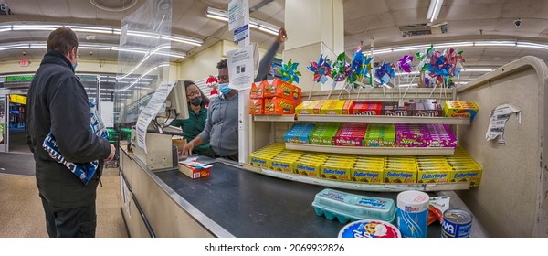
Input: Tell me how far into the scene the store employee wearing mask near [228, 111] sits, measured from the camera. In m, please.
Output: About 2.09 m
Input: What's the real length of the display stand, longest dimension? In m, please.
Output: About 1.29 m
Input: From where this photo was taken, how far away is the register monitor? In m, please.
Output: About 1.77 m
